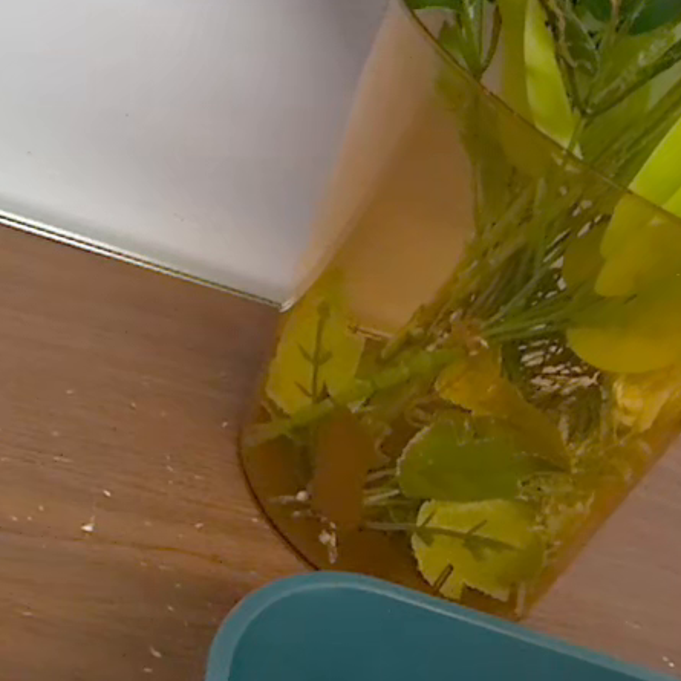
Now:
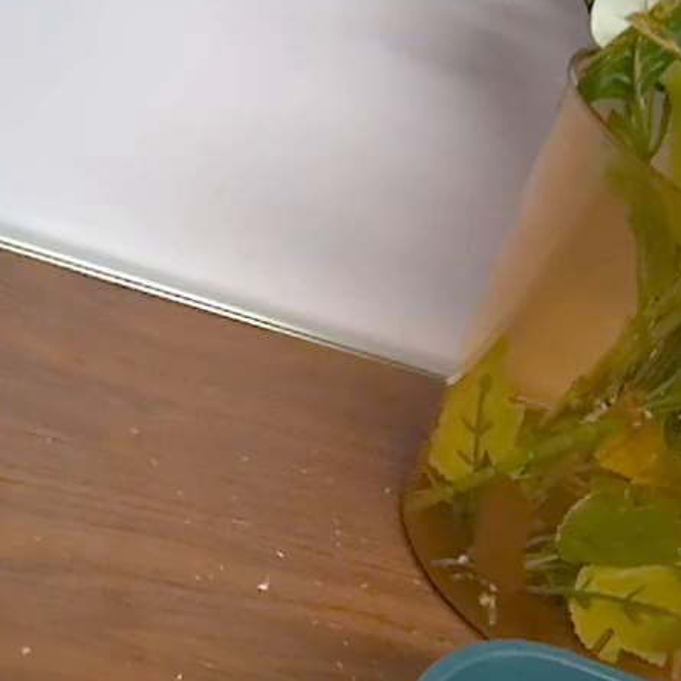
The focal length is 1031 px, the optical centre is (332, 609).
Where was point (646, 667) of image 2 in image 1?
[488, 602]
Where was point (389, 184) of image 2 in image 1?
[224, 99]
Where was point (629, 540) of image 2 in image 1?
[469, 474]
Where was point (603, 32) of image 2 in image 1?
out of view
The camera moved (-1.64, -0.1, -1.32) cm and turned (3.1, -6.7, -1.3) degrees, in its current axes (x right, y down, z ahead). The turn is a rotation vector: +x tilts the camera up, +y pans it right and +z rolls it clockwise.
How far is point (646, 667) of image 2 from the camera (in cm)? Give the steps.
In image 1: (488, 602)
Lens distortion: small
With the camera's turn undone = (488, 602) rotated by (-3.1, 6.7, 1.3) degrees = (614, 663)
Shift in x = 614 - 646 = -32 px
Pixels from centre = 614 - 332 = 282 px
Depth = (focal length × move right - pixels from centre × move ahead) / shift = (1031 × (-1.64) - 282 × (-1.32)) / (-32) = (-1690.84 - (-372.24)) / (-32) = -1318.6 / (-32) = 41.2 cm
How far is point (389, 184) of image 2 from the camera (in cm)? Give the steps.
In image 1: (224, 99)
Lens distortion: small, but non-square pixels can throw off triangulation
Estimated depth ≈ 48.5 cm
